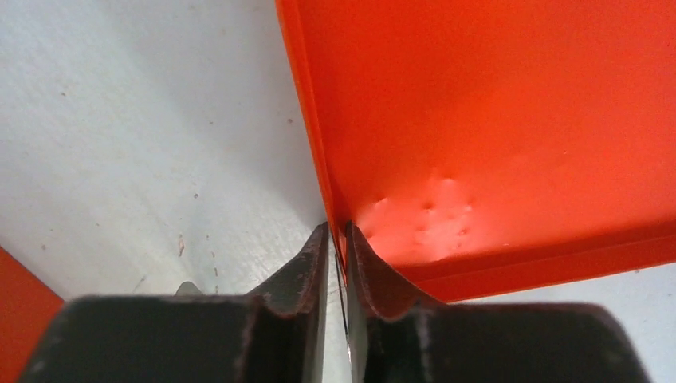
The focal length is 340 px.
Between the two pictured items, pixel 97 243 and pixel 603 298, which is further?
pixel 603 298

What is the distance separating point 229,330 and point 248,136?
0.10 meters

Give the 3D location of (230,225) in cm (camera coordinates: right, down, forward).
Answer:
(-4.6, 1.4, 14.5)

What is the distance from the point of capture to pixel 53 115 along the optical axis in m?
0.12

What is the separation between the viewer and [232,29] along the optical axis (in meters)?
0.11

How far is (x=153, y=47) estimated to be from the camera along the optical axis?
4.27 inches

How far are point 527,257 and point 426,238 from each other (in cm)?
5.6

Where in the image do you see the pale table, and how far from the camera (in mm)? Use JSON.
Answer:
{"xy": [143, 120], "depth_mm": 119}

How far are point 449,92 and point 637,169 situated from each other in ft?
0.33

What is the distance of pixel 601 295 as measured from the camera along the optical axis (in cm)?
19.3

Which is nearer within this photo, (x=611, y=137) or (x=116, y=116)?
(x=116, y=116)

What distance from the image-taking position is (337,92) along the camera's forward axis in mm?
122

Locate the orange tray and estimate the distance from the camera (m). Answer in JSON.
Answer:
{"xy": [494, 120], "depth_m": 0.133}

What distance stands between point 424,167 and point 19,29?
0.14 m

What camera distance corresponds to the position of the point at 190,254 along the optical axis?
150 mm

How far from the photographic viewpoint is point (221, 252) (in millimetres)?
151

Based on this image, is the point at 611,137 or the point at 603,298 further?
the point at 603,298

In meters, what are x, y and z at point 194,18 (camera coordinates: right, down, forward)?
(-0.046, -0.054, 0.106)

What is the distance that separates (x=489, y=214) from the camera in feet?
0.51
